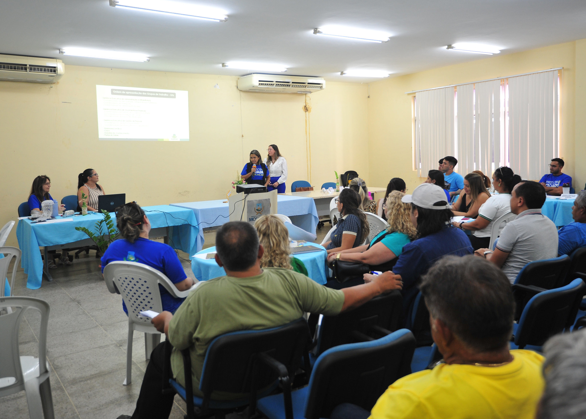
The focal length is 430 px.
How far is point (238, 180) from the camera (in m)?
8.13
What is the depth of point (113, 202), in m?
5.77
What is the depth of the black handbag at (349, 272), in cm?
287.3
